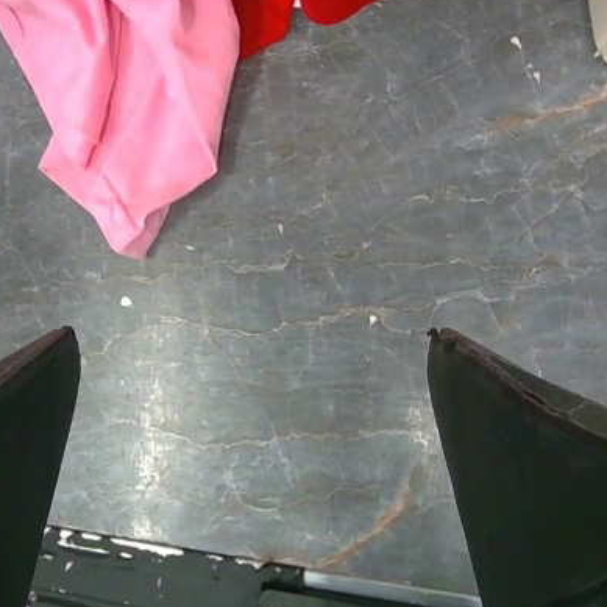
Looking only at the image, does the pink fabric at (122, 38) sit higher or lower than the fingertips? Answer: The pink fabric at (122, 38) is higher in the image.
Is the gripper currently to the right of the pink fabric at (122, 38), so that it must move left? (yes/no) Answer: yes
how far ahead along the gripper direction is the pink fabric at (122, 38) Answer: The pink fabric at (122, 38) lies ahead of the gripper tips, along the gripper axis, by 10.9 in.
